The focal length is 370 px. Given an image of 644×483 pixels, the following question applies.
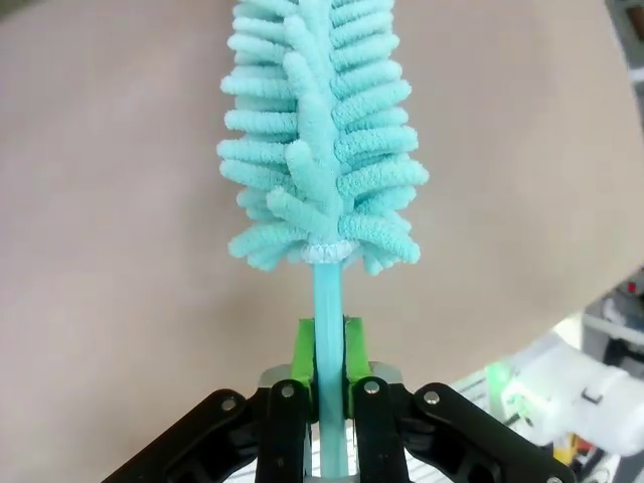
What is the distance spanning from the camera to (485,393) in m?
0.515

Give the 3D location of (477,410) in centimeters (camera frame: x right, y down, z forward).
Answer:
(4.4, 4.6, 9.1)

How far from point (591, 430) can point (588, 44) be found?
513 millimetres

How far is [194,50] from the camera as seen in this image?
231 millimetres

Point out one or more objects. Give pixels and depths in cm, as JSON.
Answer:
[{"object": "teal fluffy duster", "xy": [320, 151], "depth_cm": 10.5}]

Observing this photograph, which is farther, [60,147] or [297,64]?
[60,147]

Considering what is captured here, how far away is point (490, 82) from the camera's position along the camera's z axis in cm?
29.6

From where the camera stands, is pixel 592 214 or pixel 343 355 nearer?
pixel 343 355

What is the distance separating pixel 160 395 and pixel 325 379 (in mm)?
207

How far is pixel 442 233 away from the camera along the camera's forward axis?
0.986 feet

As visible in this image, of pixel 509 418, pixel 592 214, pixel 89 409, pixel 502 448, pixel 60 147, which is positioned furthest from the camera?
pixel 509 418

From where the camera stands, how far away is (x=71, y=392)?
239 mm

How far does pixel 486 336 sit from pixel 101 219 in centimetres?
35.4

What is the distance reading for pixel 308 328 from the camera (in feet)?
0.430

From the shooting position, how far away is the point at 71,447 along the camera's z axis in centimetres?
24.2

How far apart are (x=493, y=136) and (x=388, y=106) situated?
0.245 metres

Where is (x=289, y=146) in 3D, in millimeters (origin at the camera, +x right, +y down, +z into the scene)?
(-9, -28, 100)

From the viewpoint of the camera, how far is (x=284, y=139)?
0.110m
